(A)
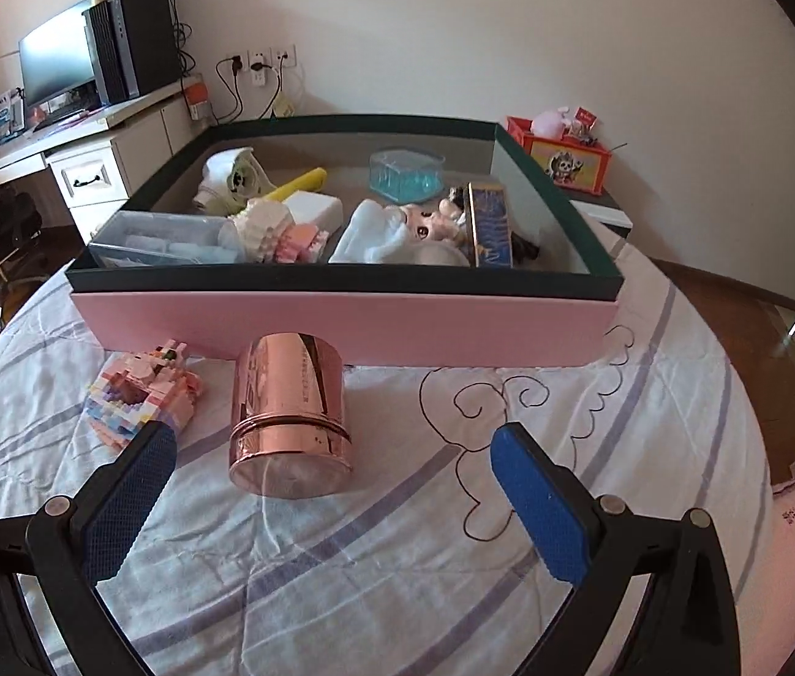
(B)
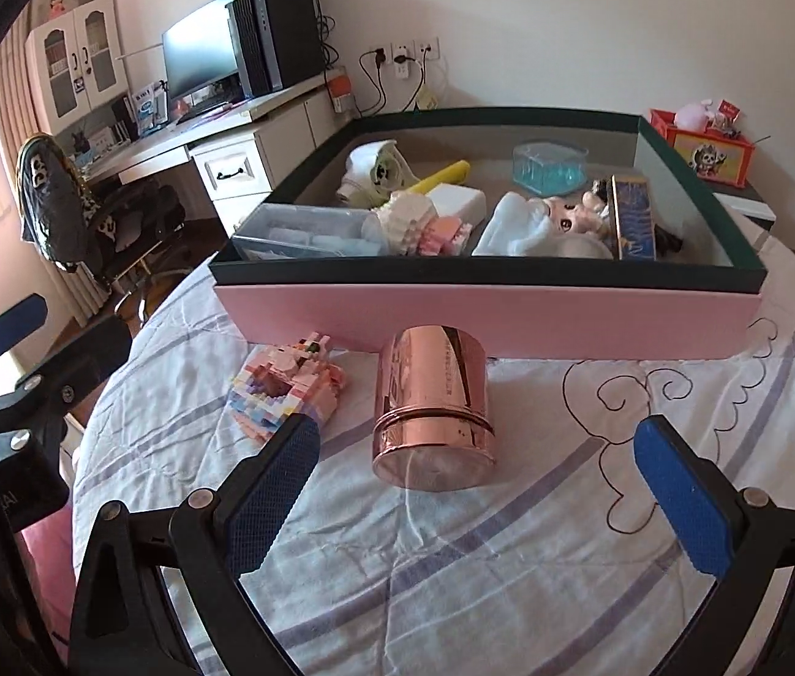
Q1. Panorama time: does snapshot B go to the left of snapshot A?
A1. yes

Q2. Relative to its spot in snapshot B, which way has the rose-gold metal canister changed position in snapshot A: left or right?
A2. left

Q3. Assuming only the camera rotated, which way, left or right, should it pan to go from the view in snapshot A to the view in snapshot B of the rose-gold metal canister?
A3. left

